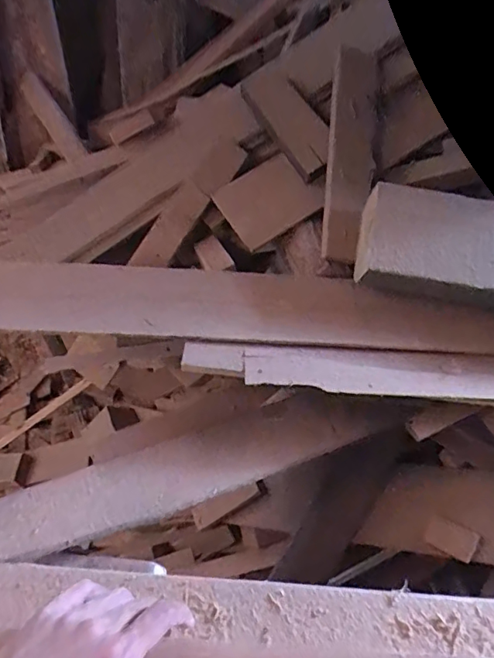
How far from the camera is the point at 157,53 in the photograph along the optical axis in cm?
119.0

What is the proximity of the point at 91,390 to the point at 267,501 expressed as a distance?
591 mm

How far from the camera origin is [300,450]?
0.592 meters

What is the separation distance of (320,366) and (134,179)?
461mm

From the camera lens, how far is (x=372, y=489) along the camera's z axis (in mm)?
690

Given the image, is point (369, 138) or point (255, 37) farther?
point (255, 37)

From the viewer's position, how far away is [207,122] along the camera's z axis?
0.816m

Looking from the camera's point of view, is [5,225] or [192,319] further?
[5,225]

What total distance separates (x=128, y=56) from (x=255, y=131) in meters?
0.550

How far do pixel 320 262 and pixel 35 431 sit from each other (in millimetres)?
879

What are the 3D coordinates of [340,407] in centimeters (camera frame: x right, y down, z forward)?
(10.8, 9.1, 60.3)

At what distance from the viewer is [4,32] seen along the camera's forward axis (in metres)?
0.939

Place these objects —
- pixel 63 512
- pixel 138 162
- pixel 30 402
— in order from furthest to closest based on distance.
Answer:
pixel 30 402 > pixel 138 162 > pixel 63 512

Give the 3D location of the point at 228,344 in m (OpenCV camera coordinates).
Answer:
(-0.021, 0.018, 0.577)

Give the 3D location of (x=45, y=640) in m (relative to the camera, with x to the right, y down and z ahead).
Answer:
(-0.126, 0.195, 0.326)

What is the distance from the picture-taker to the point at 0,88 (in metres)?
1.127

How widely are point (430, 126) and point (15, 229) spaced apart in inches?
26.89

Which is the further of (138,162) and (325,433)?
(138,162)

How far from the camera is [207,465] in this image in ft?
1.887

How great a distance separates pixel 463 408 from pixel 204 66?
33.53 inches

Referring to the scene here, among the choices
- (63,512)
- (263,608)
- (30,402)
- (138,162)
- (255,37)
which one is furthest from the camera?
(30,402)

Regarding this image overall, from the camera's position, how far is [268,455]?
58.7 centimetres

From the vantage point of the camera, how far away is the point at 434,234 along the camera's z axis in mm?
595
